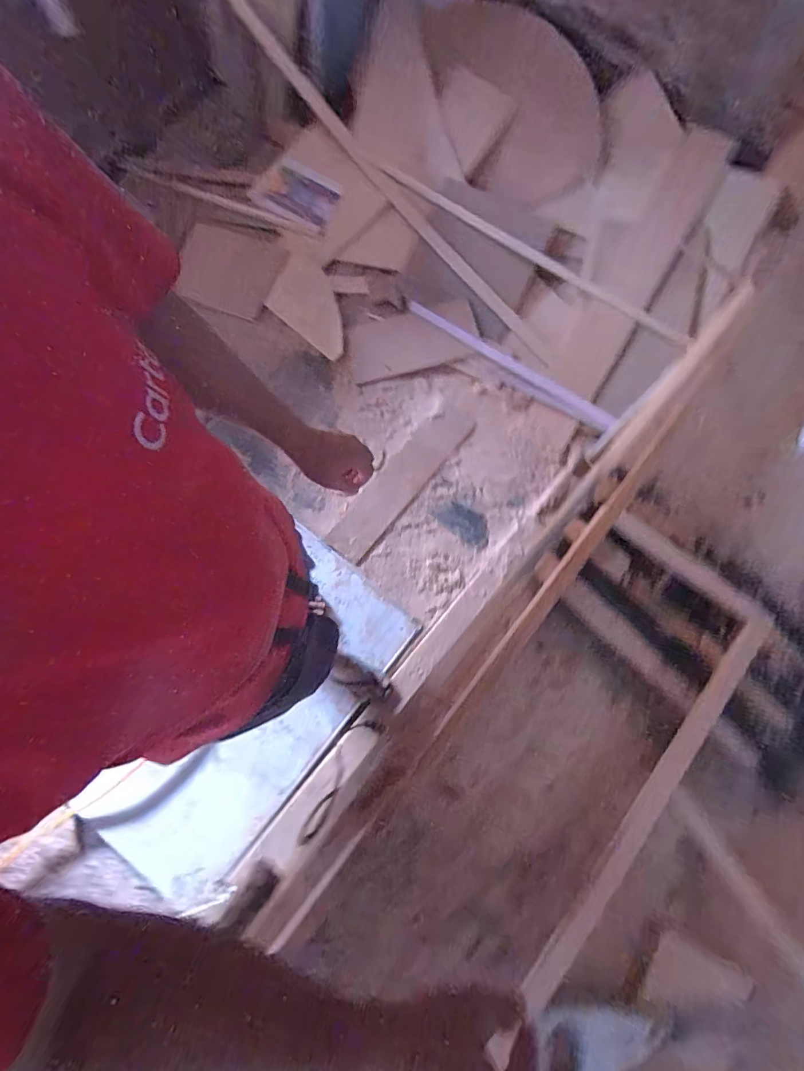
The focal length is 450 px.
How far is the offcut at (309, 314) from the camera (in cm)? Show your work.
Edge pixels: (271, 288), (344, 350)
Actual size ~ 34.7 cm
Size in pixels = sqrt((344 - 271)**2 + (350 - 288)**2) = 96 px
Depth = focal length * actual size / size in pixels = 450 * 34.7 / 96 = 162.7 cm
